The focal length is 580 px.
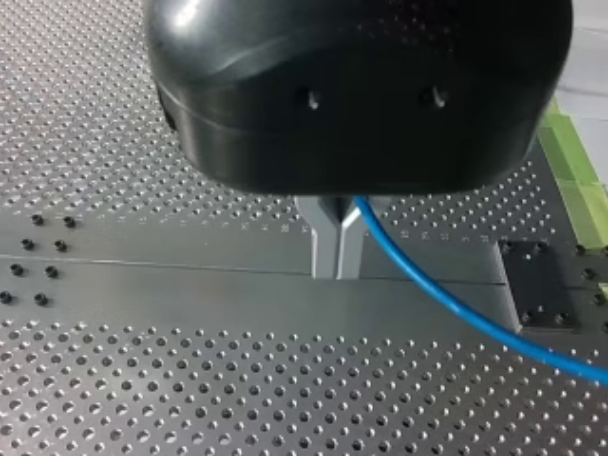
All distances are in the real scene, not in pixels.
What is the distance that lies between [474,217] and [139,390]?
14.39 inches

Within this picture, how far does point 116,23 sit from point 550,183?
1.940 feet

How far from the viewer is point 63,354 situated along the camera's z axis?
1.506 feet

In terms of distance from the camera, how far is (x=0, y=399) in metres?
0.431

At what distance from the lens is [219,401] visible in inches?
17.59

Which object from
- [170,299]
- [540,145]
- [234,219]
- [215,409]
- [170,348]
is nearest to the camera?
[215,409]

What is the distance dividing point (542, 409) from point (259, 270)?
26.4 centimetres

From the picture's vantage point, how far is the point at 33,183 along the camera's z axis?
583 mm

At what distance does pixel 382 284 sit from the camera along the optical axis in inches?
20.92

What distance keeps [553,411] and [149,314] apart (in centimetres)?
34.1

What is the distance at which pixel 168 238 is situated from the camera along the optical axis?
549 millimetres

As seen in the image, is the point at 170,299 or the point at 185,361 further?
the point at 170,299

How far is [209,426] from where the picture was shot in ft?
1.425

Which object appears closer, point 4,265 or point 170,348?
point 170,348

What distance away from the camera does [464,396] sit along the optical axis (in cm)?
46.4

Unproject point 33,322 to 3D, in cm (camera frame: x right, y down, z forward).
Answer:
(-22.7, 7.9, 47.9)

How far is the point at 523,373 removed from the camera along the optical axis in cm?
48.2

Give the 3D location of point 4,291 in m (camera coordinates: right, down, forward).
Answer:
(-0.256, 0.055, 0.490)

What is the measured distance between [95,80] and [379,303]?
44.6 centimetres

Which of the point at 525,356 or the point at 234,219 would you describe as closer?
the point at 525,356

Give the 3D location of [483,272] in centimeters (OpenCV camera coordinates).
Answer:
(17.0, 4.2, 55.0)

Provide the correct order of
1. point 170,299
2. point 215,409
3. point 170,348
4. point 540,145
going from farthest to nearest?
1. point 540,145
2. point 170,299
3. point 170,348
4. point 215,409

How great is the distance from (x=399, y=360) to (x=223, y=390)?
14.8cm
